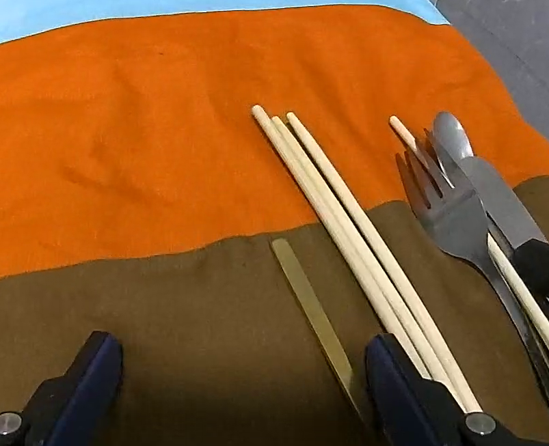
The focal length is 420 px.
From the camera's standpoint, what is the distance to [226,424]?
0.10m

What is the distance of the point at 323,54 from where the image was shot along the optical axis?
0.688 ft

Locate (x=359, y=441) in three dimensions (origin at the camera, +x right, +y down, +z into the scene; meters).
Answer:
(0.024, 0.060, 0.104)

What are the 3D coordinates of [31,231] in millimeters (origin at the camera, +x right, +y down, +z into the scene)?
(-84, 3, 129)

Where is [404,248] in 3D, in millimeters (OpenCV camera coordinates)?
(45, 9, 142)

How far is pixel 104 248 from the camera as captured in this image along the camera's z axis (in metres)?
0.13

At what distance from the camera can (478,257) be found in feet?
0.46

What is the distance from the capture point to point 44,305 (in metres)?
0.12

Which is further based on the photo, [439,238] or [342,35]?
[342,35]

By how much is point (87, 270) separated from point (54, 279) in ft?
0.04

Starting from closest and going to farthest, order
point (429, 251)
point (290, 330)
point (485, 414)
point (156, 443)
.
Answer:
point (485, 414), point (156, 443), point (290, 330), point (429, 251)

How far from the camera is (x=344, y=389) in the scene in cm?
11.2

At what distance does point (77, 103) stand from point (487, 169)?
18.4 centimetres

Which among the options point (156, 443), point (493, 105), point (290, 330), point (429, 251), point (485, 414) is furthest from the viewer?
point (493, 105)

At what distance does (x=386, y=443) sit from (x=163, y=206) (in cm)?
10.5

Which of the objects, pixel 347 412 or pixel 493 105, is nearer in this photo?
pixel 347 412

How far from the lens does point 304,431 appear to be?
0.10 m

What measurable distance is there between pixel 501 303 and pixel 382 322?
0.159 feet

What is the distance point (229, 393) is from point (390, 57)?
0.647 ft

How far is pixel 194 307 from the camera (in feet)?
0.40

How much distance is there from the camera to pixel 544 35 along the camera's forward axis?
56.8cm

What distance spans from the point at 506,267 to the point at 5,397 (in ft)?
0.56

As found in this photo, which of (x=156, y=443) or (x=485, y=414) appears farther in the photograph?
(x=156, y=443)
